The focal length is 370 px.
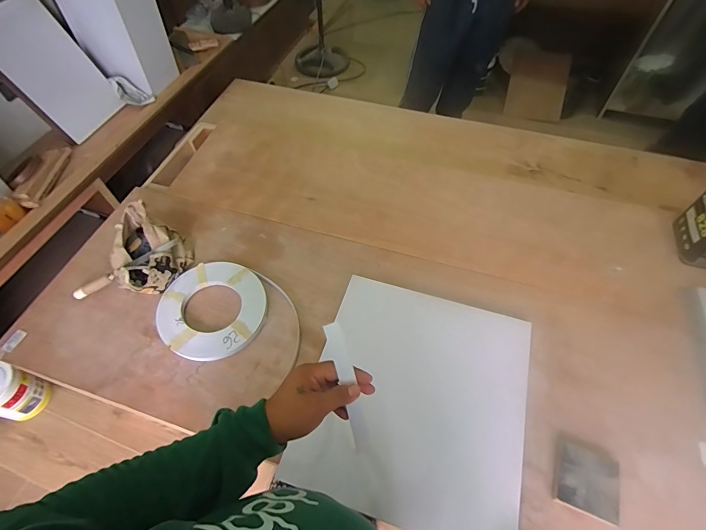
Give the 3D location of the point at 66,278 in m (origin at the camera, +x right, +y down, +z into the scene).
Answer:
(-0.799, 0.037, 1.019)

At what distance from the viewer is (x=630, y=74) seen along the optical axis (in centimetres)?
202.4

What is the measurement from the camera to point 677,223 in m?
1.050

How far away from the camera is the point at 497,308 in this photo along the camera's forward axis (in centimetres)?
95.0

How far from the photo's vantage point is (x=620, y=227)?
1099 mm

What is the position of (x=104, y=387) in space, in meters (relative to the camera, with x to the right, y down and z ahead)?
(-0.590, 0.290, 0.868)

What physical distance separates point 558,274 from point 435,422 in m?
0.543

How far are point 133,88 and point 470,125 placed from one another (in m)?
1.635

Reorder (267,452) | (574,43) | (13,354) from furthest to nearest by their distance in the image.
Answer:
(574,43) → (13,354) → (267,452)

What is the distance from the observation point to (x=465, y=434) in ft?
2.435

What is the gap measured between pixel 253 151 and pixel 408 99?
3.516 feet

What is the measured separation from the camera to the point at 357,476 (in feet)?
2.399

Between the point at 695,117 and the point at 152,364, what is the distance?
2112 mm

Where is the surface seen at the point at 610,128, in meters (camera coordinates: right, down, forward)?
(1.500, -0.796, 2.134)

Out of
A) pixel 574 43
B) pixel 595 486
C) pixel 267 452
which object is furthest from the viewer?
pixel 574 43

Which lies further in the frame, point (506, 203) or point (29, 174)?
point (29, 174)

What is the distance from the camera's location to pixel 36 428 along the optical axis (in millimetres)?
1392

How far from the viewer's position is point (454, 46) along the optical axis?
172.2 centimetres

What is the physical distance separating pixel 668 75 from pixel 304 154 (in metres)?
2.041

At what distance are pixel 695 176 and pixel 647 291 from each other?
2.954ft

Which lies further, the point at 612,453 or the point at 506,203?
the point at 506,203

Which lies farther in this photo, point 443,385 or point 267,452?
point 443,385

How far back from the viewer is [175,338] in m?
0.909
